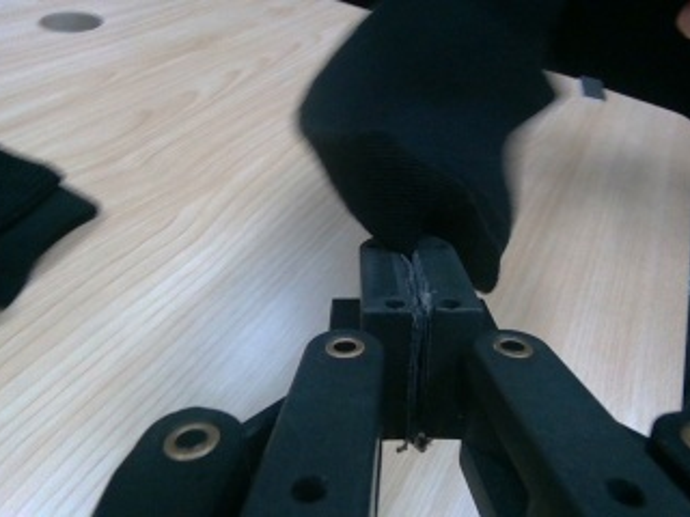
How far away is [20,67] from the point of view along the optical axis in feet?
1.147

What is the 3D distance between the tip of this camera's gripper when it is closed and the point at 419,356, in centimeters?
3.0

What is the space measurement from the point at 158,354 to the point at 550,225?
22.9cm

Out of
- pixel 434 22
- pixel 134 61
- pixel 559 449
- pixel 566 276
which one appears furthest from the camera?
pixel 134 61

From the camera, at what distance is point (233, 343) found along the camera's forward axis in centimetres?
20.0

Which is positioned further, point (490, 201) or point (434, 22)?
point (434, 22)

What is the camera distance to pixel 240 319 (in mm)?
209

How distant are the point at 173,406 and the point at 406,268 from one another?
0.117m

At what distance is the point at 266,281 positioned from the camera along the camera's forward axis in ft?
0.744

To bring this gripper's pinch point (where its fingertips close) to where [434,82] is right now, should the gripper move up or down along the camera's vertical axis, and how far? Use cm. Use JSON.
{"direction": "up", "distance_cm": 6.2}

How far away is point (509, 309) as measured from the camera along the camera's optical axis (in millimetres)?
231

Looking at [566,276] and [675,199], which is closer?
[566,276]

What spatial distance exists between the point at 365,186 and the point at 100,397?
0.133m

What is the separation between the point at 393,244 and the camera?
0.122 meters

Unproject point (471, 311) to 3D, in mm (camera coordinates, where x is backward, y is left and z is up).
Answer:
(-80, -22, -9)

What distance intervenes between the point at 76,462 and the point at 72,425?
0.046 ft

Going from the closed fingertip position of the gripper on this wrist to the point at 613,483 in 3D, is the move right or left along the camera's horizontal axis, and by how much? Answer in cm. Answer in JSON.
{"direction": "right", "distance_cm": 1.6}

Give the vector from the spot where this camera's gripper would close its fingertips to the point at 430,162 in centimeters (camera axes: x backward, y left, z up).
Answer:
(-0.4, -0.9, 3.2)

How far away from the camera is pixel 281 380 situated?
190 millimetres

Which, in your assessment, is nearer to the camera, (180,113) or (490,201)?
(490,201)

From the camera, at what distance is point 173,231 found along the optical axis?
0.244 meters

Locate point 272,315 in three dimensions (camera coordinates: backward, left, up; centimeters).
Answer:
(-21.3, 3.2, -2.6)

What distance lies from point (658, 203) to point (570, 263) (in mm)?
112

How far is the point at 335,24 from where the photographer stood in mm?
486

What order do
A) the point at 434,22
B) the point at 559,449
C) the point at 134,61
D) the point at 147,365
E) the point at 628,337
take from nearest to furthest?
the point at 559,449 < the point at 434,22 < the point at 147,365 < the point at 628,337 < the point at 134,61

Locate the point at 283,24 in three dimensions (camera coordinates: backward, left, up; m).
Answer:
(-0.470, 0.061, 0.235)

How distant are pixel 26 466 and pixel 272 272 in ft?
0.392
